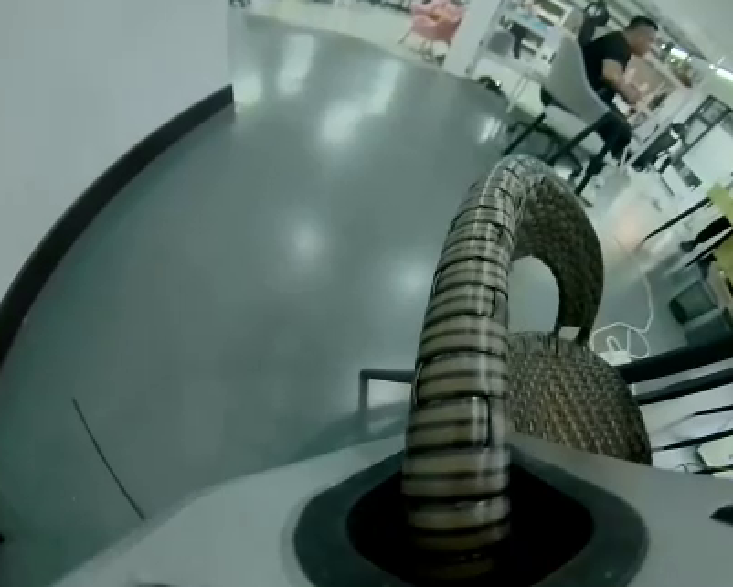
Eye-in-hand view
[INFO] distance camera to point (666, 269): 1.322 m.
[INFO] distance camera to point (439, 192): 1.174 m.
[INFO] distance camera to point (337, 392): 0.729 m.
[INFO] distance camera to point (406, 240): 1.004 m.
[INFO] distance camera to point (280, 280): 0.854 m.
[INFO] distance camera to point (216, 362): 0.718 m.
